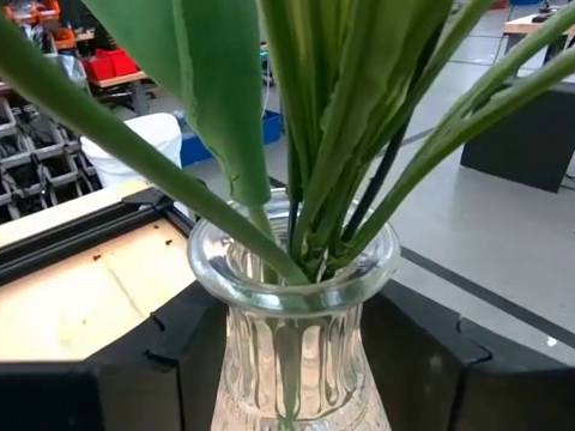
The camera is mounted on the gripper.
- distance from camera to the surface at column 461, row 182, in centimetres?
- 242 cm
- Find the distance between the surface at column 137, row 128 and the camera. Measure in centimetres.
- 163 cm
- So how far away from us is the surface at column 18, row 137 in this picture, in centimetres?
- 175 cm
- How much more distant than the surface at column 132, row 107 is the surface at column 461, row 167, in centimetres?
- 34 cm
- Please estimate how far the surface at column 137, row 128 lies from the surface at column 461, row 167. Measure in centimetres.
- 200 cm
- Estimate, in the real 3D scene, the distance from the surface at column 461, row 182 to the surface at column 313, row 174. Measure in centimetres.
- 257 cm
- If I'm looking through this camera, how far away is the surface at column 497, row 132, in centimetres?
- 234 cm
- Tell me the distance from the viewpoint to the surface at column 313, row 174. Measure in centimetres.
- 8 cm
